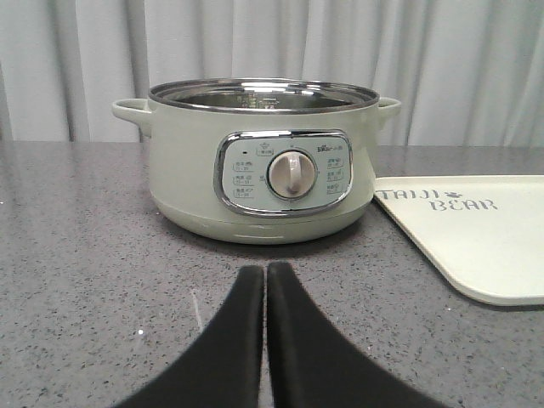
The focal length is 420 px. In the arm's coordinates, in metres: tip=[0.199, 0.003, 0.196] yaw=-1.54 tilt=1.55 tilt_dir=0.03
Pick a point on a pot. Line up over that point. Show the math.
Pot: pixel (263, 161)
Where the gripper would land: below the image
Error right in the image ~ 0.006 m
Error up in the image ~ 0.223 m
Image right, in the arm's axes = (cos(yaw), sin(yaw)) = (cos(-1.54), sin(-1.54)) = (0.031, -1.000)
Image up, in the arm's axes = (-sin(yaw), cos(yaw)) = (1.000, 0.031)
Move = error right * image right + error up * image up = 0.006 * (0.031, -1.000) + 0.223 * (1.000, 0.031) = (0.223, 0.001) m
New position = tip + move = (0.199, 0.003) + (0.223, 0.001) = (0.422, 0.004) m
Distance to move = sqrt(0.223**2 + 0.001**2) = 0.223 m
Lined up before the move (within 0.02 m)? 0.223 >= 0.02, so no
